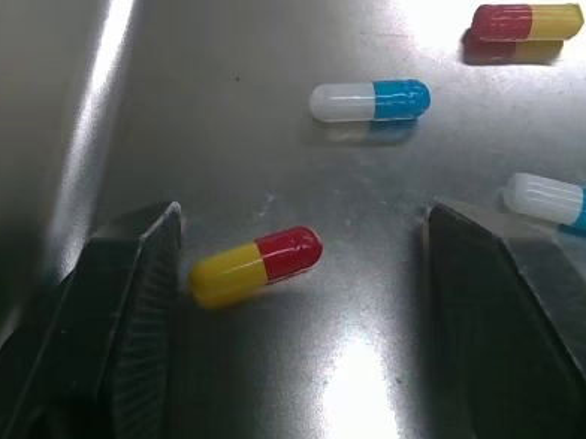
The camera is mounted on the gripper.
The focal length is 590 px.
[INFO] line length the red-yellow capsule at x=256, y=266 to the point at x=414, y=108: 41 millimetres.
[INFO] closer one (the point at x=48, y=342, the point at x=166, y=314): The point at x=48, y=342.
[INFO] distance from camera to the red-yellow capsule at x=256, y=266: 96 millimetres.
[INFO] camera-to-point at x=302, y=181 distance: 105 millimetres.
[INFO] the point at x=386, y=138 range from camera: 109 millimetres.
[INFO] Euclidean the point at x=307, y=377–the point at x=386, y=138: 45 millimetres.
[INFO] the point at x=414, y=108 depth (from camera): 106 millimetres.
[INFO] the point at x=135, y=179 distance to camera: 103 millimetres.
